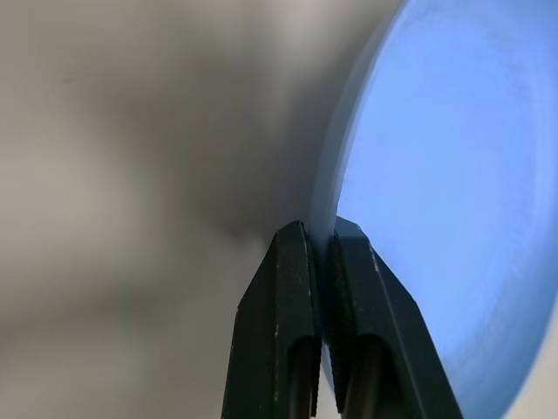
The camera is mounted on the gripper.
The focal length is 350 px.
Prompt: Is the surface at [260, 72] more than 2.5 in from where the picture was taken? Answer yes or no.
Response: Yes

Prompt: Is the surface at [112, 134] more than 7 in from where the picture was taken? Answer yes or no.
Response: No

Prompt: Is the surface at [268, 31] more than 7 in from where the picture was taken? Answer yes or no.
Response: No

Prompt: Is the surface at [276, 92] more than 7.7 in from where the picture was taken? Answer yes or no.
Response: No

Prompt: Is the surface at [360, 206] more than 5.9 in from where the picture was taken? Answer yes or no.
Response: No

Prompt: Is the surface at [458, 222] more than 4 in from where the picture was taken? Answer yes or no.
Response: Yes

